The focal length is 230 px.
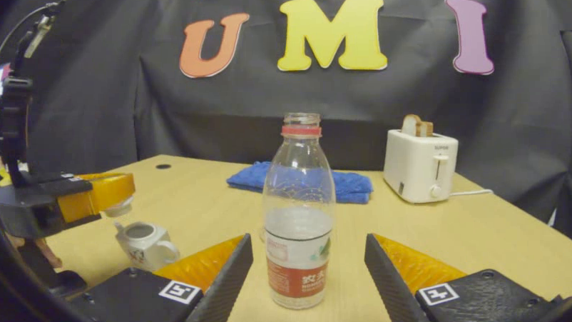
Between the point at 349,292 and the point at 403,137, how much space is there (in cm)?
40.7

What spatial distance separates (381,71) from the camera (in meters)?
0.60

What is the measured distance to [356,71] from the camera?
63.0 cm

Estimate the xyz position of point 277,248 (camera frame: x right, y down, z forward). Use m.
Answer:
(-0.009, 0.084, 0.183)

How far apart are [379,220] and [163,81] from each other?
1.13 m

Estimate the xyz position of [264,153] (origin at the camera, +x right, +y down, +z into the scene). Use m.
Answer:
(-0.075, -0.028, 0.821)

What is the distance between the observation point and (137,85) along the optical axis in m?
1.04

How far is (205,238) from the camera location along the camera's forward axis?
0.35 metres

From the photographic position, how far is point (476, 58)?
0.43 metres

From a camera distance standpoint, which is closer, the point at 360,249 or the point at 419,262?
the point at 419,262

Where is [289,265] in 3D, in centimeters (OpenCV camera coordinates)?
(0.1, 10.4, 18.4)

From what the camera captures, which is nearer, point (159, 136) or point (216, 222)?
point (216, 222)

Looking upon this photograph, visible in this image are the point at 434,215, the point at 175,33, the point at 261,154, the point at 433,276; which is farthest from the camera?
the point at 175,33

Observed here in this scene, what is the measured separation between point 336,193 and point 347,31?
0.57 m

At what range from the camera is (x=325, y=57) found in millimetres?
660

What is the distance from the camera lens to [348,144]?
0.71 metres

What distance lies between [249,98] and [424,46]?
0.62m

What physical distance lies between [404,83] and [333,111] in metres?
0.24

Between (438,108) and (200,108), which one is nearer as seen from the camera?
(438,108)

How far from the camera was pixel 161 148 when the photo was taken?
1064 millimetres

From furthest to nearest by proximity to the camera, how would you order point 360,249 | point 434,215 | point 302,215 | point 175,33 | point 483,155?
point 175,33 → point 483,155 → point 434,215 → point 360,249 → point 302,215

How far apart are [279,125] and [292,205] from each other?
0.62 metres

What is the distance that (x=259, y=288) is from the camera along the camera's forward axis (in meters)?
0.24
